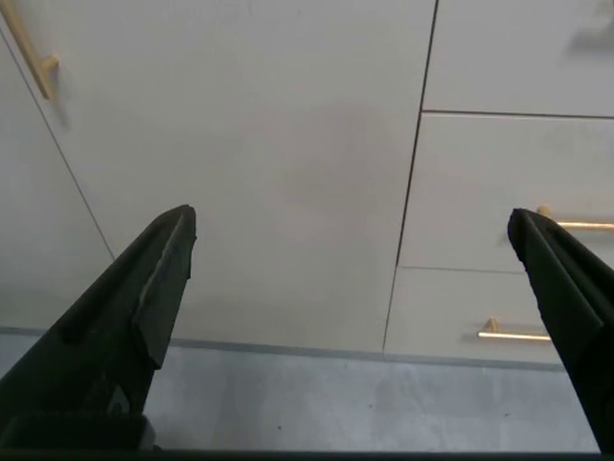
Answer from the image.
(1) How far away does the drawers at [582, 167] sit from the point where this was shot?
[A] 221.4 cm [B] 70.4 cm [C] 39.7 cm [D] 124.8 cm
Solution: C
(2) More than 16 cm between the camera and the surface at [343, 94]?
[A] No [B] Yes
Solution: B
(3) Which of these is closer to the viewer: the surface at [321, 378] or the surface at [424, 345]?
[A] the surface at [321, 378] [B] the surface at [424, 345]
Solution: B
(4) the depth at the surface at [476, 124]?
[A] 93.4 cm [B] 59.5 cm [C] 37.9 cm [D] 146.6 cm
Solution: C
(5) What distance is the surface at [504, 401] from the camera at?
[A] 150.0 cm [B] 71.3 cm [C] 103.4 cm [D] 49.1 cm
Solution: B
